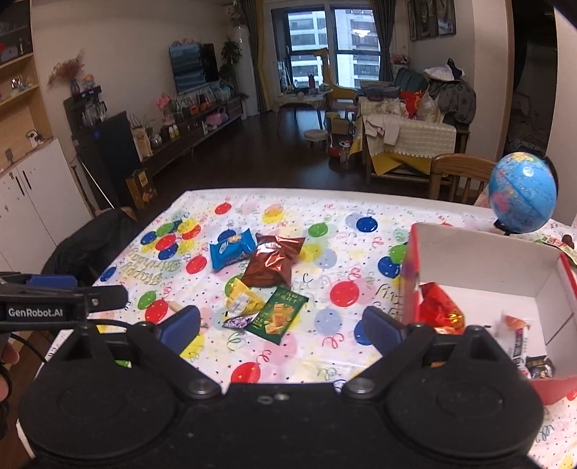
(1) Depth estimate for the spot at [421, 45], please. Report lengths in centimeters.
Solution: 237.6 centimeters, roughly.
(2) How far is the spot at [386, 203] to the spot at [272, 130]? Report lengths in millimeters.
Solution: It's about 3313 millimeters.
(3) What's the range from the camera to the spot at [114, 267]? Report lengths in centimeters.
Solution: Its depth is about 48.7 centimeters.
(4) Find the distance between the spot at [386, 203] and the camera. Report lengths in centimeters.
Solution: It's 56.0 centimeters away.
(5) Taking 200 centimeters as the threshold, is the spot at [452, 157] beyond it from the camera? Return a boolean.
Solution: False
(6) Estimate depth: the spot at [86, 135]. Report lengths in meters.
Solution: The spot at [86, 135] sits about 1.642 meters away.
